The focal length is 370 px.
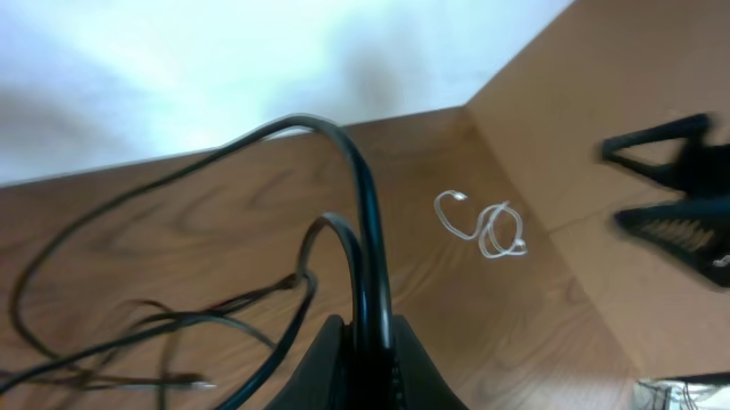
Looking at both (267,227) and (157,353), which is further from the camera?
(267,227)

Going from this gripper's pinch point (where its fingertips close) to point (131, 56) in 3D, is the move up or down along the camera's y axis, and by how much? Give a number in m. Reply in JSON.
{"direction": "up", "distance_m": 0.178}

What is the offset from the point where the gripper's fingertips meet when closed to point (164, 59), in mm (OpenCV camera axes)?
(-207, -184, 283)

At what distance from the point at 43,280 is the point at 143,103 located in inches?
8.70

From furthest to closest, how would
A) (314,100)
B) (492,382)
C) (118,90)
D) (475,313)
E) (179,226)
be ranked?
(475,313) → (492,382) → (314,100) → (179,226) → (118,90)

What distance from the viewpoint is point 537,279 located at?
847 mm

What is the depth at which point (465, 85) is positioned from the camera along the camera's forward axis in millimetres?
906

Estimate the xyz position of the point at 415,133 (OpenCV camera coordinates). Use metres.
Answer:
(0.112, -0.167, 0.862)

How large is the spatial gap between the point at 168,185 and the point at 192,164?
0.048 m

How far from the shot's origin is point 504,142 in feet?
3.204

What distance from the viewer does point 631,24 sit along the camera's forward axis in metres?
0.714

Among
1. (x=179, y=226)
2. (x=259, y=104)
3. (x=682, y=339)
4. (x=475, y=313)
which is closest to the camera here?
(x=179, y=226)

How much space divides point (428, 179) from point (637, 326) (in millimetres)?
610

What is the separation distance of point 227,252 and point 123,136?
0.635ft

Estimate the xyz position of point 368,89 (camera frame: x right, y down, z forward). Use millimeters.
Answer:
(3, -209, 667)

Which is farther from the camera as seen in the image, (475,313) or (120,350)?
(475,313)

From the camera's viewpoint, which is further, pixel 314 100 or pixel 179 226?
pixel 314 100

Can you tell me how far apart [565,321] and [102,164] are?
919 mm

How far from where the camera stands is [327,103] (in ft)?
2.079

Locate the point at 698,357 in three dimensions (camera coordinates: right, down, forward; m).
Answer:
(0.713, 0.327, 0.790)

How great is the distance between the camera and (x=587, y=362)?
80.4 cm

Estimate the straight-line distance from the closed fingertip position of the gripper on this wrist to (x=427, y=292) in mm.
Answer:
592

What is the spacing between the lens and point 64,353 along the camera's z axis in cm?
37.9

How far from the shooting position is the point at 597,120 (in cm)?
80.5

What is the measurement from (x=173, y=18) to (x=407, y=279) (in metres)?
0.503

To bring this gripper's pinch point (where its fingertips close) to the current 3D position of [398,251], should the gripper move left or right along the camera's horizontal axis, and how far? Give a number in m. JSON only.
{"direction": "right", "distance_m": 0.057}

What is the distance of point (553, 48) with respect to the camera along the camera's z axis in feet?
2.711
